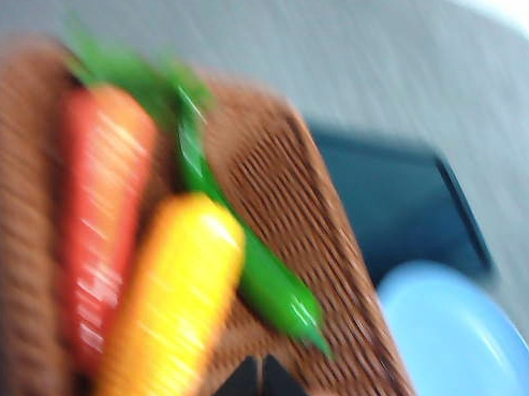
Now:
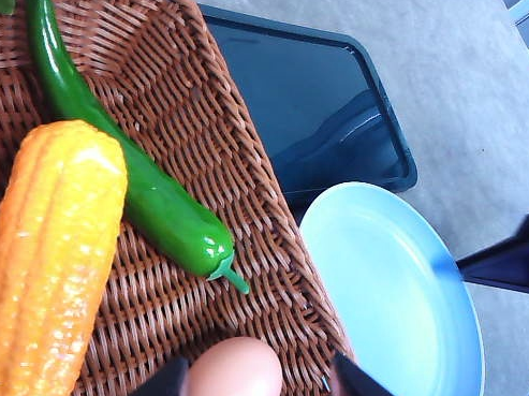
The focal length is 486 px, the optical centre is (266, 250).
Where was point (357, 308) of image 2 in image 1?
[434, 395]
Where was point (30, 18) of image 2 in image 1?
[177, 125]
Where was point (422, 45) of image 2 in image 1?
[502, 157]
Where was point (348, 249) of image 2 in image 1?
[425, 336]
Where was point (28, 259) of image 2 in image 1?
[160, 301]
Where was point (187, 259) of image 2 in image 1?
[279, 321]
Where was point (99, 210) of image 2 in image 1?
[216, 269]
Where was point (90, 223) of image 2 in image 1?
[208, 278]
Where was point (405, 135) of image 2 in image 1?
[484, 236]
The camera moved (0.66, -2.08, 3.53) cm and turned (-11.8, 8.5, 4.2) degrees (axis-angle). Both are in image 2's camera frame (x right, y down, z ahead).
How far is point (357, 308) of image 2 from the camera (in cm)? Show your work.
Match in image 1: (434, 395)
Lens distortion: small
With the camera's turn undone = (434, 395) rotated by (11.8, -8.5, -4.2) degrees = (358, 278)
Disparity in y = 278 − 308 = -30 px
Pixels from centre = 278 − 250 = 28 px
Depth = (focal length × move down − pixels from centre × move ahead) / disparity = (486 × (-2.08) − 28 × 3.53) / (-30) = (-1010.88 − 98.84) / (-30) = -1109.72 / (-30) = 37.0 cm
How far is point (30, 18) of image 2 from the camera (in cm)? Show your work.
Match in image 1: (177, 125)
Lens distortion: small
With the camera's turn undone = (177, 125) rotated by (11.8, -8.5, -4.2) degrees = (75, 13)
Disparity in x = 75 − 30 = 45 px
Pixels from centre = 75 − 266 = -191 px
Depth = (focal length × move right − pixels from centre × move ahead) / disparity = (486 × 0.66 − (-191) × 3.53) / 45 = (320.76 − (-674.23)) / 45 = 994.99 / 45 = 22.1 cm
